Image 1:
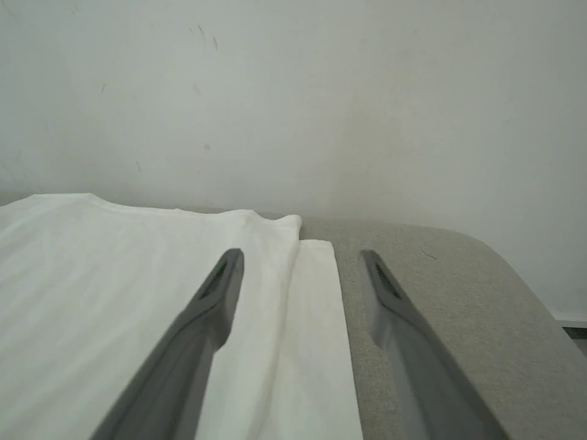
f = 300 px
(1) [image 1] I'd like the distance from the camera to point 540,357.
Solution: 25.4 cm
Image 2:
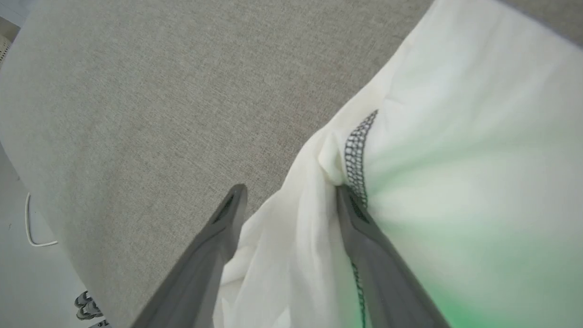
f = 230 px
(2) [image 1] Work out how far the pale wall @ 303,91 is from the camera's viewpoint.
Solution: 43.6 cm
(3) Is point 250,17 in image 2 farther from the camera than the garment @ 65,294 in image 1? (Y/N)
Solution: N
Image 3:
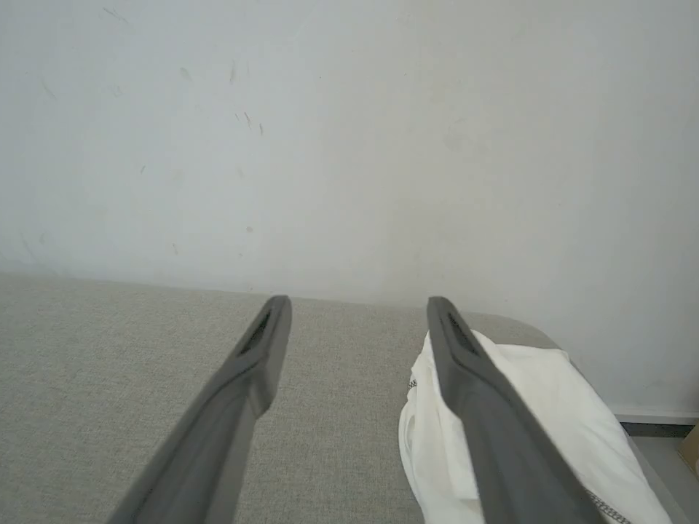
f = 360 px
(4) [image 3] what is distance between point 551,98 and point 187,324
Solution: 51.7 cm
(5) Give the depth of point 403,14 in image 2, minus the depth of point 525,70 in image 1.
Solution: -27.2 cm
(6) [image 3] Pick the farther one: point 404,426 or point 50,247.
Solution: Point 50,247
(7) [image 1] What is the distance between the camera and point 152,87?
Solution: 45.1 cm
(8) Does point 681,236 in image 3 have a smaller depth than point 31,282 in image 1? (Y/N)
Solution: N
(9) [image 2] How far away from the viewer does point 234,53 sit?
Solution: 14.8 cm
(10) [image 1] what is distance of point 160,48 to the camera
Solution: 41.8 cm
